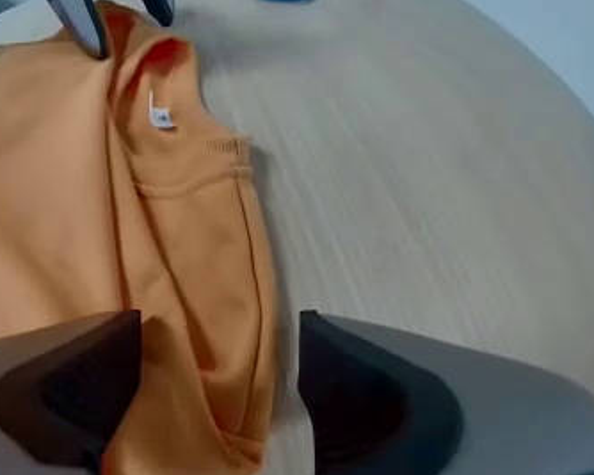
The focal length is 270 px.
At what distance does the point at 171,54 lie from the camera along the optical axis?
0.159m

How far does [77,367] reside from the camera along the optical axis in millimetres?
51

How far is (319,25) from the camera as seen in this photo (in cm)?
22.4

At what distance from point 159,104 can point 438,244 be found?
0.190 metres

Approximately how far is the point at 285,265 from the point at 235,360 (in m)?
0.048

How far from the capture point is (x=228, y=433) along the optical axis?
10.0cm

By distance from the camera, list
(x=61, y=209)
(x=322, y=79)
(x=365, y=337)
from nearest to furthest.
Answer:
(x=365, y=337), (x=61, y=209), (x=322, y=79)

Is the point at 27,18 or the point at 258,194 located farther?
the point at 27,18

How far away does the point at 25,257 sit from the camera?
0.096 metres

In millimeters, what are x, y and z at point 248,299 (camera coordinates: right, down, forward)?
(-20, 27, 114)

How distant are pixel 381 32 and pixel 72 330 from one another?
331 millimetres

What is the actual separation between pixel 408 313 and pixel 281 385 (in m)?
0.067

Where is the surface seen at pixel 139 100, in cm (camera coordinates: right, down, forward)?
(-10.3, -9.1, 14.3)

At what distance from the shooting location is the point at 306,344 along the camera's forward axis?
0.313 feet

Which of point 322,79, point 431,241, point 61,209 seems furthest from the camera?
point 322,79

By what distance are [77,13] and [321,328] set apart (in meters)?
0.249

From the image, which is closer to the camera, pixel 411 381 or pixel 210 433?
pixel 411 381

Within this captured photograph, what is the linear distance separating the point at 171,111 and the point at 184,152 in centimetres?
4.0

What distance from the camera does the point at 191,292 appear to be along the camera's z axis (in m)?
0.110

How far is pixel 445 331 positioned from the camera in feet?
0.439

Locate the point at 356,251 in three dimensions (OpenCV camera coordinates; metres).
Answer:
(0.030, 0.007, 0.141)

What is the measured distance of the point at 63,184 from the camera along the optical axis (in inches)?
4.43

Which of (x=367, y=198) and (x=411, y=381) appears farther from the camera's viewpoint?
(x=367, y=198)
